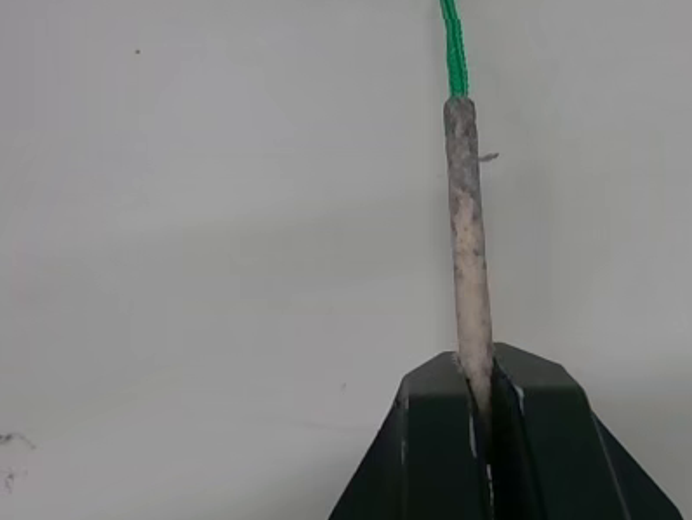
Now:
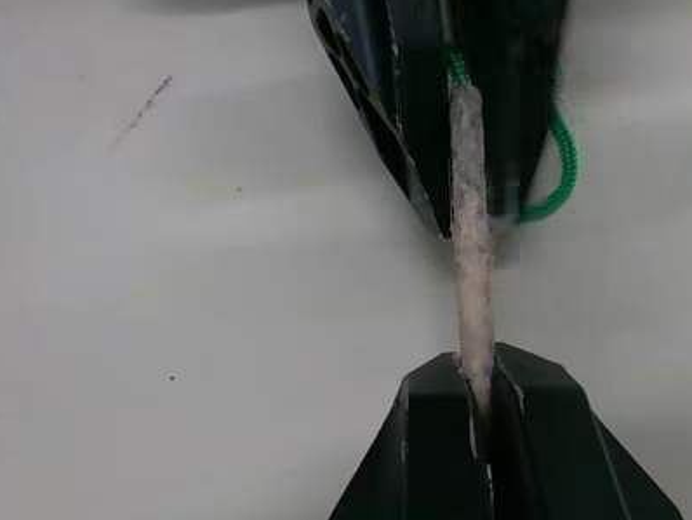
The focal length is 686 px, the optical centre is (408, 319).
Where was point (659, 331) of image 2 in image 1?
out of view
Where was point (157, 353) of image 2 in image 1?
[125, 38]
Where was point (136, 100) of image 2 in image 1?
out of view
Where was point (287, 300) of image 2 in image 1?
out of view
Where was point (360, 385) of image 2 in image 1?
[308, 44]
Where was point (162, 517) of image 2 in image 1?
[145, 159]
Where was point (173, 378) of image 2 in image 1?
[141, 55]
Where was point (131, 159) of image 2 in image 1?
out of view
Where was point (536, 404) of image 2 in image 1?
on the gripper
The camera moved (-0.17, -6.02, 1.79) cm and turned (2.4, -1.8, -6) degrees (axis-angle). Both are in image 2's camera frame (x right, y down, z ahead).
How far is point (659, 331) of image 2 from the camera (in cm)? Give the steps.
In image 1: out of view, so can't triangulate
Depth by eye ≈ 12.1 cm
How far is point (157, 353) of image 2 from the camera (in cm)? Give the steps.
In image 1: (125, 38)
Lens distortion: small
Without the rotation = (125, 38) rotated by (-2.4, 1.8, 6) degrees = (183, 48)
Disparity in y = 48 - 353 = -305 px
Pixels from centre = 48 - 319 = -271 px
Depth = (focal length * move down - pixels from centre * move ahead) / disparity = (686 * (-6.02) - (-271) * 1.79) / (-305) = (-4129.72 - (-485.09)) / (-305) = -3644.63 / (-305) = 11.9 cm
